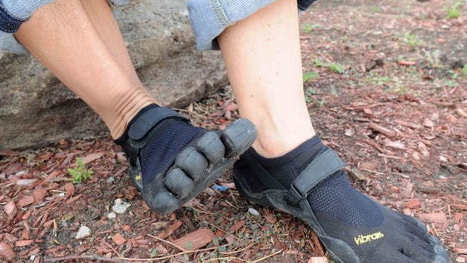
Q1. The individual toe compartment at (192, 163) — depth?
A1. The individual toe compartment at (192, 163) has a depth from the camera of 64.5 cm.

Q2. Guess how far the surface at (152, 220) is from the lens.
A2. From where the picture was taken, the surface at (152, 220) is about 77.3 cm away.

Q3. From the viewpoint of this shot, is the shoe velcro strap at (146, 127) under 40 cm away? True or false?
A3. False.

